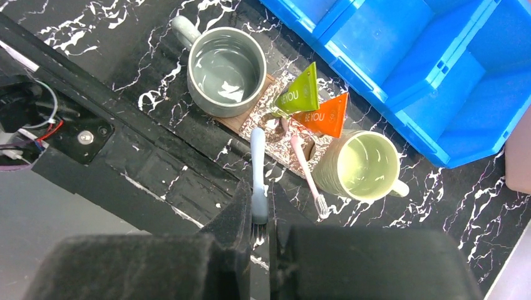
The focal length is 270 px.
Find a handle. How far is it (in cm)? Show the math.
Position in the image: (183, 28)
Opposite edges: (173, 18), (194, 41)
Apparent size = sqrt((194 - 173)^2 + (41 - 18)^2) = 31 px
Actual size: about 3.5 cm
Depth = focal length * actual size / apparent size = 270 * 3.5 / 31 = 30.5 cm
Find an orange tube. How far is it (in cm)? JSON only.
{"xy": [323, 120], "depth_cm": 30.4}
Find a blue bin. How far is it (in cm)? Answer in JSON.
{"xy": [430, 56], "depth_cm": 39.5}
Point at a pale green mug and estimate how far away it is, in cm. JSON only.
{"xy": [356, 171], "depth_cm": 42.7}
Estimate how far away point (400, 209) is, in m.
0.49
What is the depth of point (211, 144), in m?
0.42
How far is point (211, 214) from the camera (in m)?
0.43
